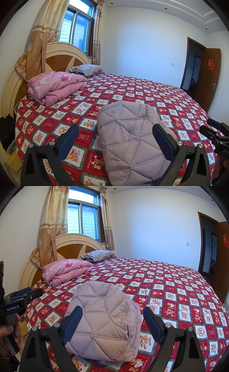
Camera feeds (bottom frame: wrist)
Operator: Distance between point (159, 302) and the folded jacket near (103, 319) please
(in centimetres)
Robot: They're about 36.8 cm apart.
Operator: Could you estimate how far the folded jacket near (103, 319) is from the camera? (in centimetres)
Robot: Somewhere near 24.4 cm.
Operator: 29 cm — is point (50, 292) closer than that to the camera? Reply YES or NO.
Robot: NO
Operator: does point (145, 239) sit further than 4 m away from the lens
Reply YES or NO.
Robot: NO
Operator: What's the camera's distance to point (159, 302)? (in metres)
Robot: Depth: 0.451 m.
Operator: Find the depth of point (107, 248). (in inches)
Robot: Approximately 84.0 in.
